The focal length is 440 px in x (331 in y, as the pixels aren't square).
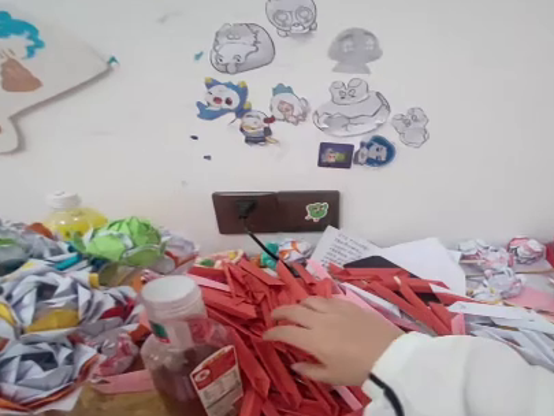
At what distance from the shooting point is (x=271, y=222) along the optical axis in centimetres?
62.5

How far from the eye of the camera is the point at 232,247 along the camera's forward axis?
66.2 centimetres

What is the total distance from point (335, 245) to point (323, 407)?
0.27m

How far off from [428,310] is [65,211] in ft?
1.44

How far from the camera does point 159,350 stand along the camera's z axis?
36.1cm

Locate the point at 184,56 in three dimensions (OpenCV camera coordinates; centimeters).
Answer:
(-9.5, -21.8, 51.4)

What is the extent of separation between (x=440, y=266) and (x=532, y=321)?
0.15 m

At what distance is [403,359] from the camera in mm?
311

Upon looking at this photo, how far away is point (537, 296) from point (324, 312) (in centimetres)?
32.8

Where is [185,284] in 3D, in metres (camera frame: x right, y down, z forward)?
(-0.064, 0.076, 0.341)

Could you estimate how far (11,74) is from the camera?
540 mm

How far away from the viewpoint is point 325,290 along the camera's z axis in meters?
0.49

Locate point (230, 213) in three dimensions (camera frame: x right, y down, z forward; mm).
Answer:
(-58, 11, 622)

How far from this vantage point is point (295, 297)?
0.48 m

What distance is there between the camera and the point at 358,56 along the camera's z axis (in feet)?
1.61

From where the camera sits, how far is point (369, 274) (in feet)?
1.74
